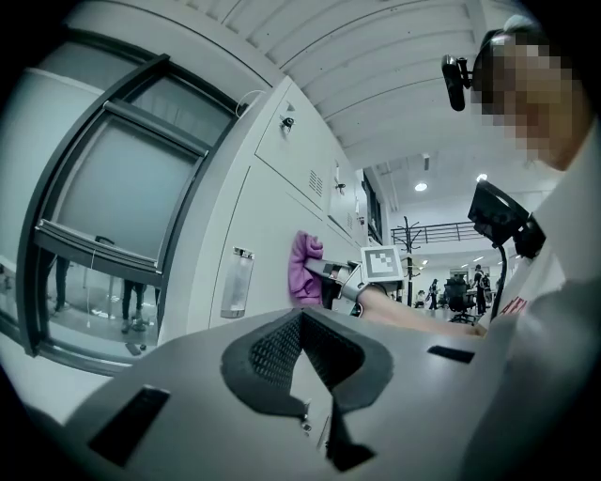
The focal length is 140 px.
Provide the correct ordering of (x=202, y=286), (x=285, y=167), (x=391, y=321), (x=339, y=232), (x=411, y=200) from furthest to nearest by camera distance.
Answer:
(x=411, y=200) → (x=339, y=232) → (x=285, y=167) → (x=391, y=321) → (x=202, y=286)

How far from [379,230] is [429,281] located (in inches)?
183.50

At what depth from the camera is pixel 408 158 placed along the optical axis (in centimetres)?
376.2

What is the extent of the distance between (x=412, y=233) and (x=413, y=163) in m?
2.986

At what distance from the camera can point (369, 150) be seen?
152.4cm

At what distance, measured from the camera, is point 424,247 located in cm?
492.4

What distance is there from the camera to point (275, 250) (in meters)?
0.276

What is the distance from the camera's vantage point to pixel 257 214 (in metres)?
0.247

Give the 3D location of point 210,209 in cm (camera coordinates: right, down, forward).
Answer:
(-13.7, -4.5, 19.2)

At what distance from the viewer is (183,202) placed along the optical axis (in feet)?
2.263

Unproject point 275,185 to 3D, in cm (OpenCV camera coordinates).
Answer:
(-5.4, -11.4, 28.6)

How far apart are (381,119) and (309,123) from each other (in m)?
1.532

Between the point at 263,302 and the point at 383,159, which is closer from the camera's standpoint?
the point at 263,302

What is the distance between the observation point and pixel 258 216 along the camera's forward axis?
0.249 m

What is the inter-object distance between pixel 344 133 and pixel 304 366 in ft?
7.071

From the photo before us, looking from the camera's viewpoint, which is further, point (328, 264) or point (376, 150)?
point (376, 150)

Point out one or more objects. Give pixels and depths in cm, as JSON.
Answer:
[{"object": "cloth", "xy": [305, 268], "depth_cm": 30.4}, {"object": "door", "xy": [268, 225], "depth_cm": 26.5}]

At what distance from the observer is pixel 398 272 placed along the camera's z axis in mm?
198
